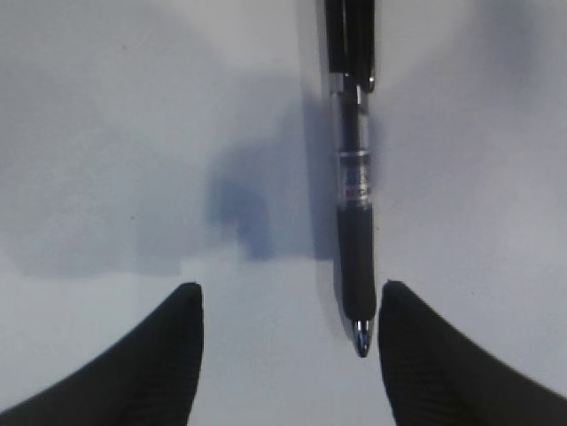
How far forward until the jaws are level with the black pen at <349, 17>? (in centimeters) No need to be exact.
approximately 3 cm
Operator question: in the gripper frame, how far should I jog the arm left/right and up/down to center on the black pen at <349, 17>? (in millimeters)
16 mm to the right and 76 mm up
